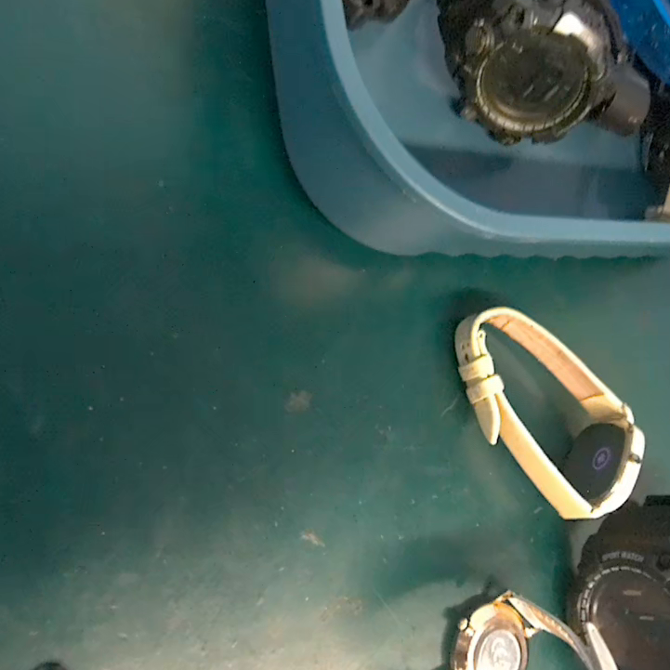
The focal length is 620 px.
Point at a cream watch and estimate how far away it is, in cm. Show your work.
Location: (590, 487)
Opposite edges: (459, 324), (628, 495)
Size in the image = sqrt((628 - 459)^2 + (495 - 324)^2) = 240 px
Actual size ≈ 7.8 cm
Depth = focal length * actual size / size in the image = 620 * 7.8 / 240 = 20.1 cm
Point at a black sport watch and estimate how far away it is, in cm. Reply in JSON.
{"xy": [652, 580], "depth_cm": 20.7}
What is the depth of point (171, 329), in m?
0.176
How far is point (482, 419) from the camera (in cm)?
21.4
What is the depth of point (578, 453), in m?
0.234
